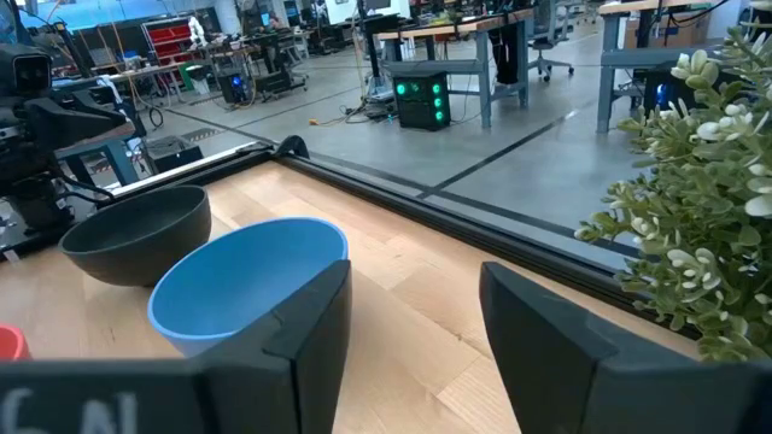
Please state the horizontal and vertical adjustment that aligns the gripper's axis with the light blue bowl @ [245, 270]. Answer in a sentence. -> It's 13.7 cm to the left and 11.5 cm down in the gripper's frame.
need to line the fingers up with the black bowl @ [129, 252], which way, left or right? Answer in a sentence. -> I'm going with left.
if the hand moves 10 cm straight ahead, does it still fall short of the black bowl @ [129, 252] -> yes
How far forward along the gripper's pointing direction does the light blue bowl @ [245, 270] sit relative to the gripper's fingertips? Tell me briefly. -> Around 21.5 cm forward.
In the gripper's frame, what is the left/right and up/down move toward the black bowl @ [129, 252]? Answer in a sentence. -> The alignment correction needed for the black bowl @ [129, 252] in the end effector's frame is 25.5 cm to the left and 10.8 cm down.
